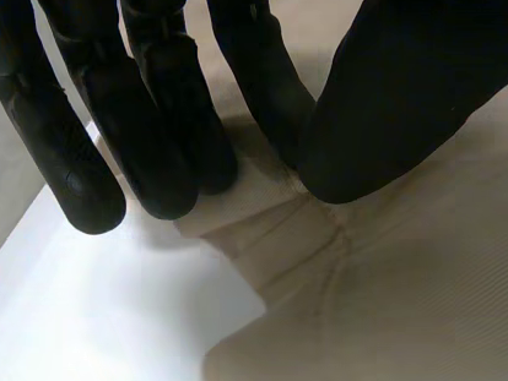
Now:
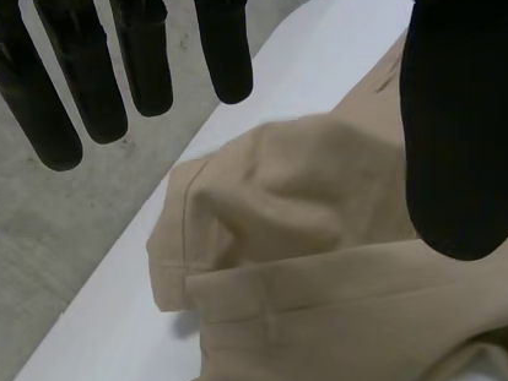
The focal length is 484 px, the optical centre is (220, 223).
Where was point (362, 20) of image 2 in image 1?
out of view
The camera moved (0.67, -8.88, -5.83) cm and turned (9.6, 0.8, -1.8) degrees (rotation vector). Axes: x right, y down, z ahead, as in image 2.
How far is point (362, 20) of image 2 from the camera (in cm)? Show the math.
In image 1: out of view, so can't triangulate
Depth by eye ≈ 56.2 cm
